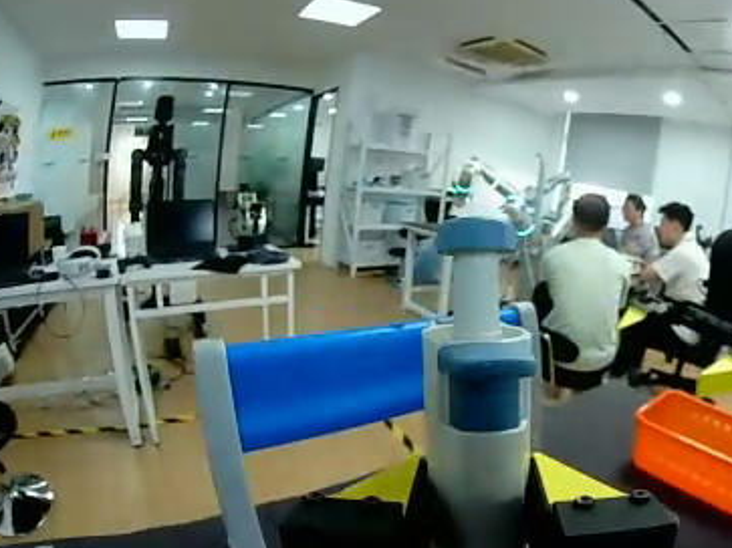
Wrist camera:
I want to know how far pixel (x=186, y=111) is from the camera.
Depth: 510.5 cm.
